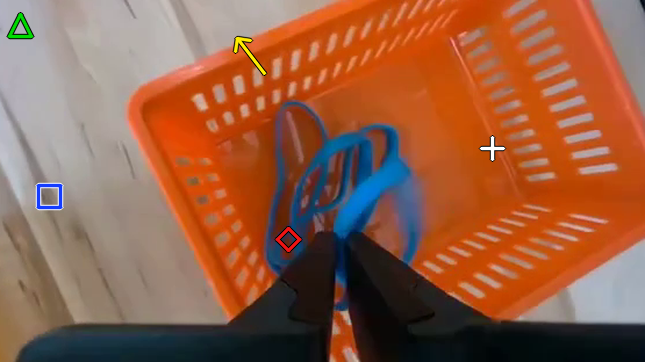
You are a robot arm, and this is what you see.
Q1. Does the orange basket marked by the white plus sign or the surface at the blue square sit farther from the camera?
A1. the orange basket marked by the white plus sign

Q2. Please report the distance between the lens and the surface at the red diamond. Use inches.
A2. 6.4 inches

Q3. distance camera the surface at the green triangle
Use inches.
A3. 5.8 inches

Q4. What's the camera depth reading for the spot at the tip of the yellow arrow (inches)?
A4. 6.4 inches

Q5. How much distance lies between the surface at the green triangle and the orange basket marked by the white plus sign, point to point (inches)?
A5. 8.3 inches

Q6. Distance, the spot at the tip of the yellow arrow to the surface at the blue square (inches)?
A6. 4.0 inches

